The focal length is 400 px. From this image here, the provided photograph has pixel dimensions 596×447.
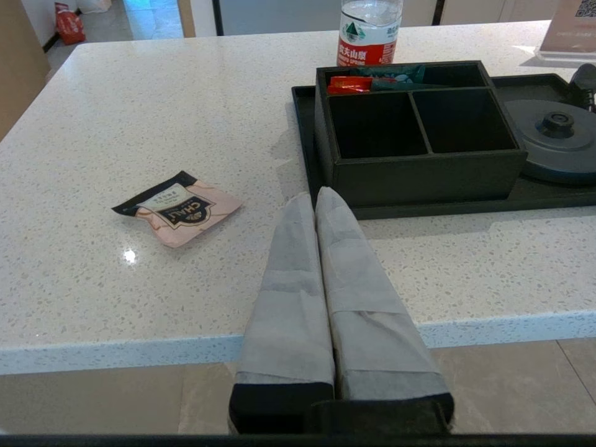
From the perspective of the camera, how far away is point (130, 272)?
0.333 metres

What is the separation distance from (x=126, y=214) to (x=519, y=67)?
59.7 cm

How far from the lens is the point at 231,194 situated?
0.404 metres

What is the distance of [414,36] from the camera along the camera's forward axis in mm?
712

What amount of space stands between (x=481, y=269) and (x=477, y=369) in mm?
997

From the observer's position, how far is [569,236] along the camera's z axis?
36.9 cm

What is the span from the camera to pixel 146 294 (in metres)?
0.318

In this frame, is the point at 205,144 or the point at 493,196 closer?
the point at 493,196

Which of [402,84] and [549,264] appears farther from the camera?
[402,84]

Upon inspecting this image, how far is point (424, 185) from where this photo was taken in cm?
36.1

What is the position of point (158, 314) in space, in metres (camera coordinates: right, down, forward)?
(-0.109, 0.070, 0.306)

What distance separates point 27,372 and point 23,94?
2486 millimetres

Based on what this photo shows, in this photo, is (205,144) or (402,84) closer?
(402,84)

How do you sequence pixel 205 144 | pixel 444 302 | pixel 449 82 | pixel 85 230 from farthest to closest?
pixel 205 144 > pixel 449 82 > pixel 85 230 > pixel 444 302

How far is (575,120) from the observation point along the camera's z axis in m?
0.465

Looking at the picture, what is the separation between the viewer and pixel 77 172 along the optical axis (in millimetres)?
427

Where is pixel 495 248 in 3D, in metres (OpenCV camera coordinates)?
(0.168, 0.022, 0.357)

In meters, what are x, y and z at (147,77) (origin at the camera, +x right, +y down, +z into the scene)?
(-0.226, -0.218, 0.594)

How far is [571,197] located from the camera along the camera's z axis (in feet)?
1.269

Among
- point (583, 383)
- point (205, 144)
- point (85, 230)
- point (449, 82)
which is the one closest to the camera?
point (85, 230)

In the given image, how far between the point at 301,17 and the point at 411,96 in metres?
1.579

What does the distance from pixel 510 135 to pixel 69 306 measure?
1.294 feet

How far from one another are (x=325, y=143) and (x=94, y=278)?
0.229 metres
